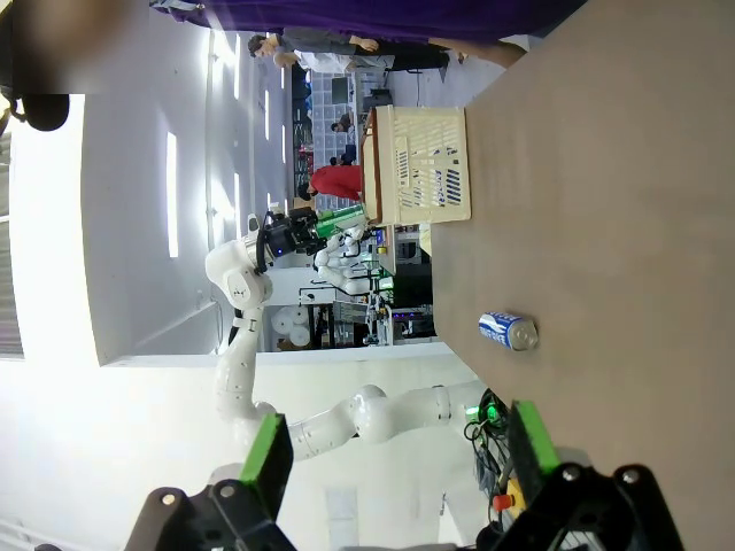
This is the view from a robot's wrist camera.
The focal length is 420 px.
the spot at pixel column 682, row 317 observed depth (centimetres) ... 29
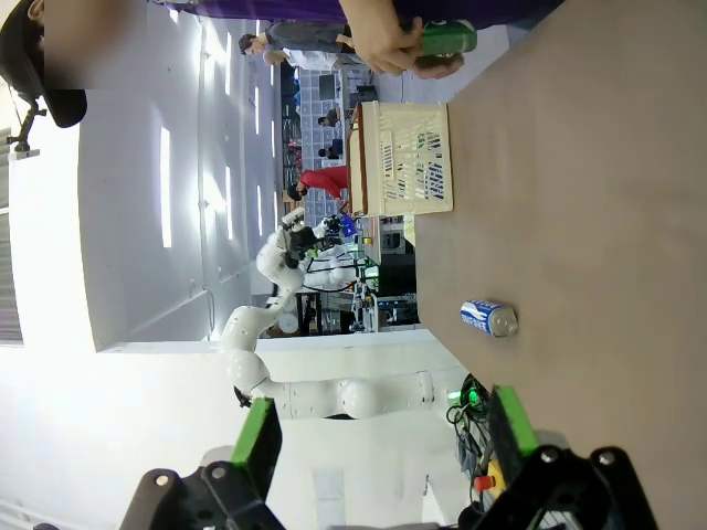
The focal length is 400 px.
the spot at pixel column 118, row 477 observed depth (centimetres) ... 154
